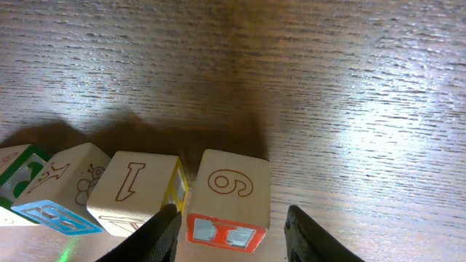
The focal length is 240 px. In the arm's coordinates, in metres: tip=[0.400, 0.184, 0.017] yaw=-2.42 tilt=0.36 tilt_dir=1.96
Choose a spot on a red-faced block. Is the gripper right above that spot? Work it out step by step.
Red-faced block: pixel (229, 193)
Where the gripper would land: (230, 216)
Offset right in the picture ≈ -0.001 m
Offset up in the picture ≈ 0.012 m
Picture right, in the arm's axes = (cos(yaw), sin(yaw)) = (cos(-2.42), sin(-2.42)) = (-0.751, -0.661)
Picture up, in the arm's axes = (-sin(yaw), cos(yaw)) = (0.661, -0.751)
Move = offset right × picture right + offset up × picture up = -0.001 × (-0.751, -0.661) + 0.012 × (0.661, -0.751) = (0.009, -0.008) m
Goal = tip + move = (0.400, 0.184) + (0.009, -0.008) = (0.409, 0.176) m
Distance to move = √(0.009² + (-0.008)²) = 0.012 m
Lined up (within 0.02 m)? 0.012 < 0.02, so yes
